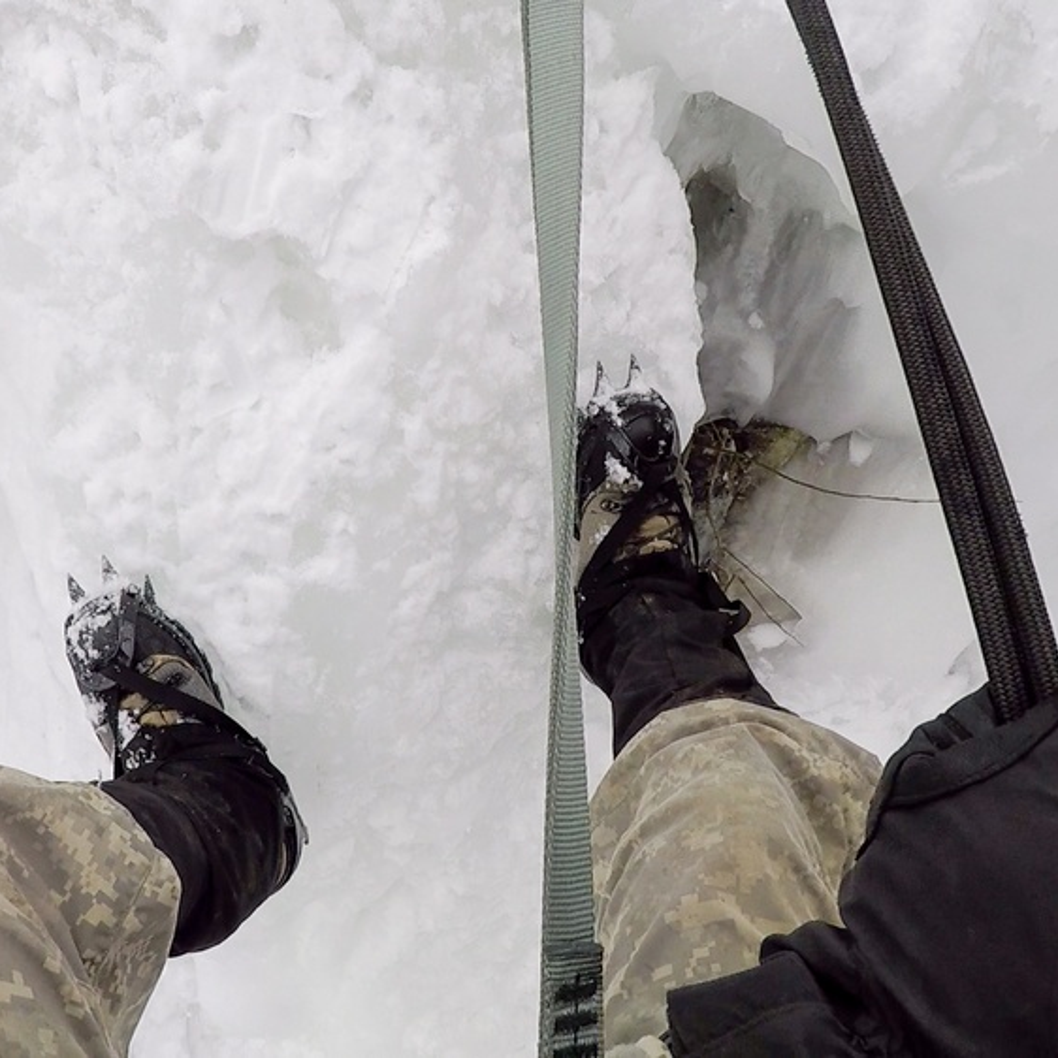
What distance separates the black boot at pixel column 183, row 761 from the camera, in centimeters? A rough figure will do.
103 centimeters.
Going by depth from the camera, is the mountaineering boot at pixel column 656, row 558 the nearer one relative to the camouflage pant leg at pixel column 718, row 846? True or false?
False.
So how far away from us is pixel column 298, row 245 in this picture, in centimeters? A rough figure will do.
90 centimeters.
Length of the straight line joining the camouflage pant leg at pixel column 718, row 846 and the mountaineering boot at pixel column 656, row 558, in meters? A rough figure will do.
0.36 meters.
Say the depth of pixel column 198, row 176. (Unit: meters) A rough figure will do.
0.89 meters.
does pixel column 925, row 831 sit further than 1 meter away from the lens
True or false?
False.
